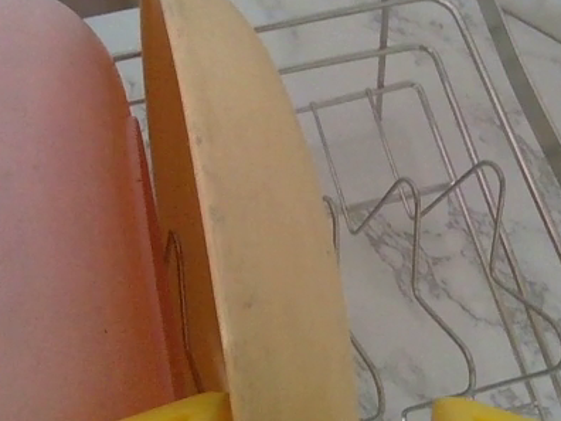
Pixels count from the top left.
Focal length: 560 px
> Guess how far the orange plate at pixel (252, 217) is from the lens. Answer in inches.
3.4 inches
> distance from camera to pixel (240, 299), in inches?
3.1 inches
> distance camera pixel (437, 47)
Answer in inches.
13.1 inches
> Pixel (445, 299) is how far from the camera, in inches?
10.9 inches
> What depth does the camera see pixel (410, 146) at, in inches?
12.2 inches
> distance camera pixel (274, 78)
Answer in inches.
4.3 inches
